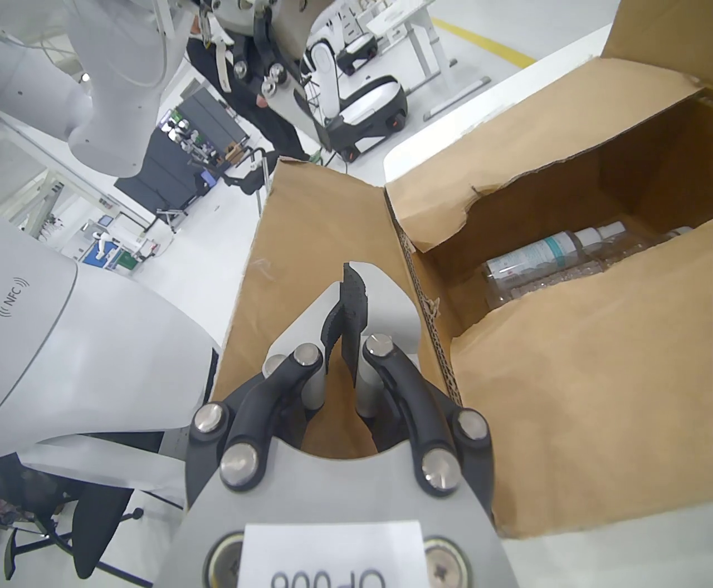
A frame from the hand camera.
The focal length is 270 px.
Straight-line distance, the point at column 223, row 155 to the point at column 414, row 99, in m? Number only.
Answer: 3.4
What distance separates the point at column 326, row 57 from the camera, in m? Number only.
Answer: 1.7
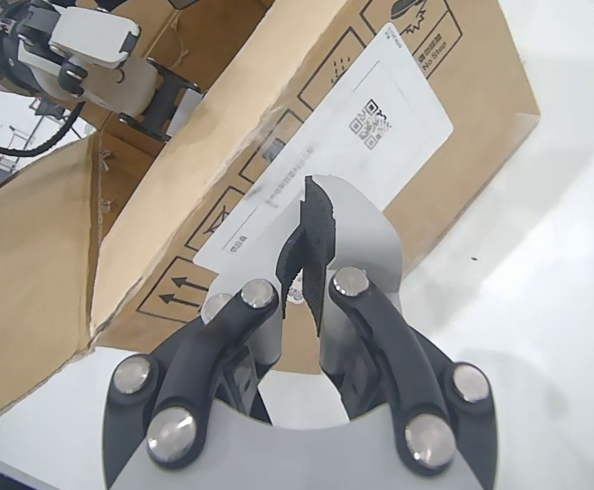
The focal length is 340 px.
Straight-line distance, the point at column 391, row 210 to the point at column 545, row 347, in m? Number only.
Answer: 0.1
What distance separates the point at column 391, row 210 from the camera, in m? Number only.
Answer: 0.2
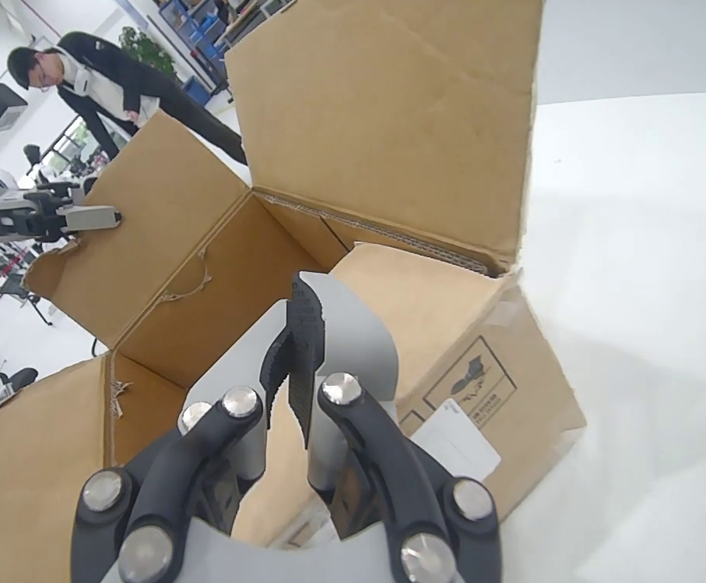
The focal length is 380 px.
Straight-line distance, the point at column 623, row 376 to the point at column 230, row 497, in m? Number only.
Answer: 0.2
What distance separates the point at column 686, row 485 from the camera, in m? Number only.
Answer: 0.2
